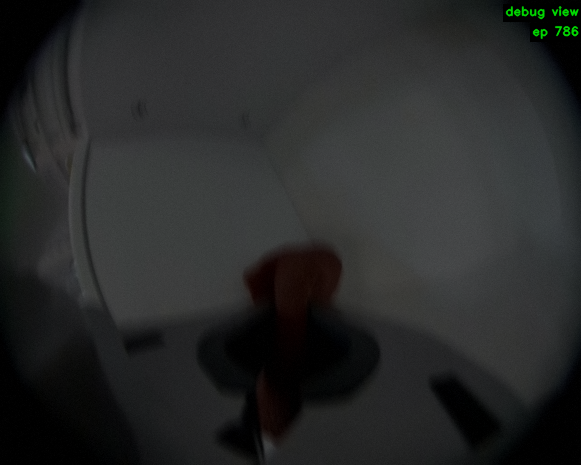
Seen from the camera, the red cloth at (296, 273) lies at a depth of 10.1 cm.
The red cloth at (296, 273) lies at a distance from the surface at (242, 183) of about 13.0 cm.
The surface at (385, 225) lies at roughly 14.8 cm from the camera.
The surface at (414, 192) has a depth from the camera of 11.8 cm.
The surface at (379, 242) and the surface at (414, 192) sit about 7.3 cm from each other.
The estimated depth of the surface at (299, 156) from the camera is 18.6 cm.
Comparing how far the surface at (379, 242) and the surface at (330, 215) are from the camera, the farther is the surface at (330, 215).
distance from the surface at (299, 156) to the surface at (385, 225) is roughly 15.0 cm
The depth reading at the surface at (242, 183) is 16.3 cm.
